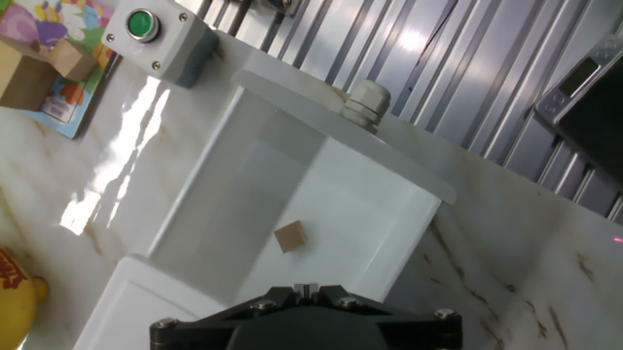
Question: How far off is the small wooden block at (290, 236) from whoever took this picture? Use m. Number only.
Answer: 0.362

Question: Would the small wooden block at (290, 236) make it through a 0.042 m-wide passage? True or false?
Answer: true

